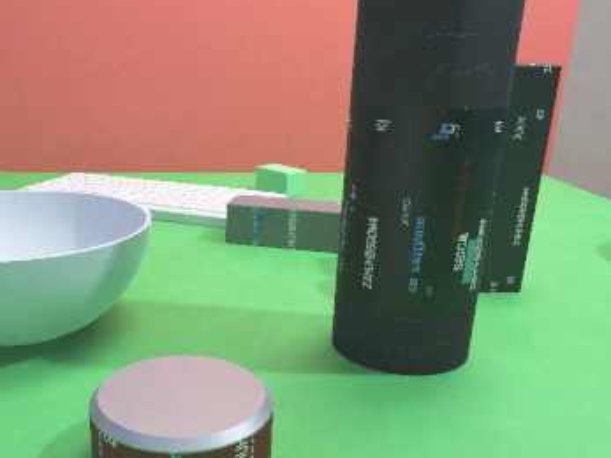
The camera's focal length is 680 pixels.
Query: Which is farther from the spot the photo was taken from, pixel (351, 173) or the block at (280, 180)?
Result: block at (280, 180)
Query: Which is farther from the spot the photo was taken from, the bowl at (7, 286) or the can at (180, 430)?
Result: bowl
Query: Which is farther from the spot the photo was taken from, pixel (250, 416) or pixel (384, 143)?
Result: pixel (384, 143)
